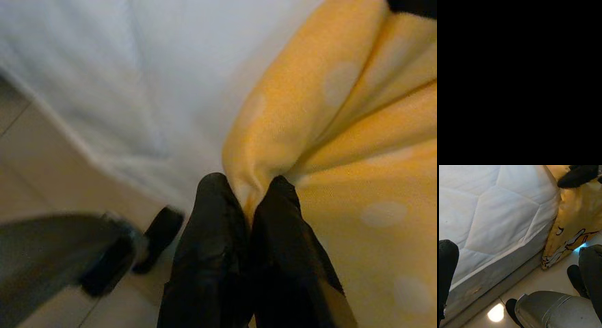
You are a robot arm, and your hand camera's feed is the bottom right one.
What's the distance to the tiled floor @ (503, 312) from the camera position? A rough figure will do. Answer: Roughly 81 centimetres from the viewpoint.
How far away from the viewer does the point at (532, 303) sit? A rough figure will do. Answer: 40 centimetres or so.
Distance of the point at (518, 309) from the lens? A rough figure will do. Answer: Approximately 46 centimetres.
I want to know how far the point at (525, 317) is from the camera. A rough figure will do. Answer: Estimated at 42 centimetres.
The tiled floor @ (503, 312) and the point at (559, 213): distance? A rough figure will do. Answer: Estimated: 56 centimetres.
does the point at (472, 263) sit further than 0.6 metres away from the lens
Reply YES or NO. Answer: NO
